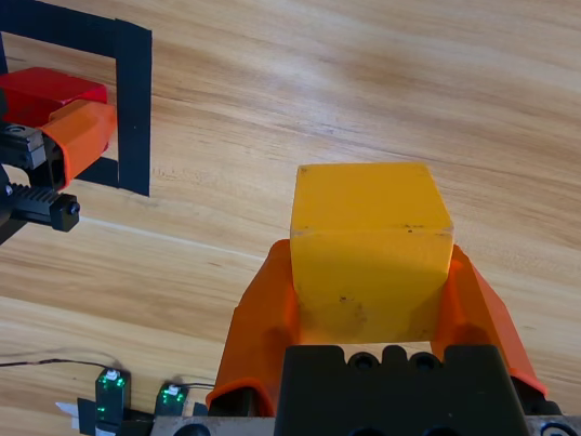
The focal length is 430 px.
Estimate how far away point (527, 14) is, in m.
0.212
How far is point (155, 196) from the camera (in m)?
0.276
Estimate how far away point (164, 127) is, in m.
0.251
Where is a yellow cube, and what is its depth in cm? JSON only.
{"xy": [371, 225], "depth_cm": 11.1}
